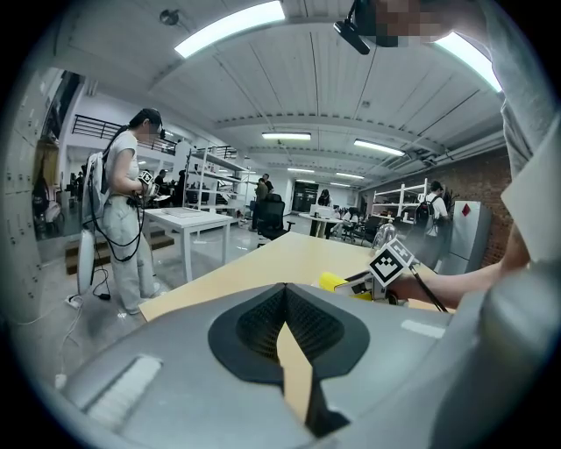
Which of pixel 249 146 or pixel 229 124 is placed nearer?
pixel 229 124

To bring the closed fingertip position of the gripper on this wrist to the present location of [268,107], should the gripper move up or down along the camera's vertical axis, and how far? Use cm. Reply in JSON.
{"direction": "up", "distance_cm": 234.1}

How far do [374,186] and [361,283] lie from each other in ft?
17.936

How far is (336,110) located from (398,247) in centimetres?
284.4

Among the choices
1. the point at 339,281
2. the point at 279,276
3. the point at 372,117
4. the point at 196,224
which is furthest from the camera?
the point at 372,117

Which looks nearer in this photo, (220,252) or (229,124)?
(220,252)

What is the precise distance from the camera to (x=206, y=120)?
2.536m

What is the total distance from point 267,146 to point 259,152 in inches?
17.51

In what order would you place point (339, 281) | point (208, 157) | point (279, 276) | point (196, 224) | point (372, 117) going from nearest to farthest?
1. point (339, 281)
2. point (279, 276)
3. point (196, 224)
4. point (372, 117)
5. point (208, 157)

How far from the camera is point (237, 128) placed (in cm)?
309.3

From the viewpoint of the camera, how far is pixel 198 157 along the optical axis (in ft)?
8.801

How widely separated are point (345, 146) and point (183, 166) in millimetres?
8159

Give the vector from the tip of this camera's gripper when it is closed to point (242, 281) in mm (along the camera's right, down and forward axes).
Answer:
(-124, 125, 252)

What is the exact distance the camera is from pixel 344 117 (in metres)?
2.086

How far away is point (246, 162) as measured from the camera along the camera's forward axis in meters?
5.233

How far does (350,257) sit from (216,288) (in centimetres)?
66.6

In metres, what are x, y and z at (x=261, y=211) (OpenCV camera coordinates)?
(-0.370, -0.175, 2.446)

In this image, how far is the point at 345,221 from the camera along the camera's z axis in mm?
3810

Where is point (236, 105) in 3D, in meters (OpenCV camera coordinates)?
(-0.929, -2.383, 2.120)

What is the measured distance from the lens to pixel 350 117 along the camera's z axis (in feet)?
6.606

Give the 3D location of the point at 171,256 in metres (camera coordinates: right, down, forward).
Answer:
(-1.682, 0.544, 1.637)

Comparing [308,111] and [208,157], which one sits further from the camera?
[208,157]

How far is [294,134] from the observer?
2.613m

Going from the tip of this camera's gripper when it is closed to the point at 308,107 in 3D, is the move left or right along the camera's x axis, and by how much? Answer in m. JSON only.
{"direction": "right", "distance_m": 0.516}

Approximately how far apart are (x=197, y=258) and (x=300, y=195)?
4.272 metres

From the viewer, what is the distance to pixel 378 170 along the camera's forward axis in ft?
13.371

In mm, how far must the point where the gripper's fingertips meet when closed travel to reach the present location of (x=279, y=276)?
336
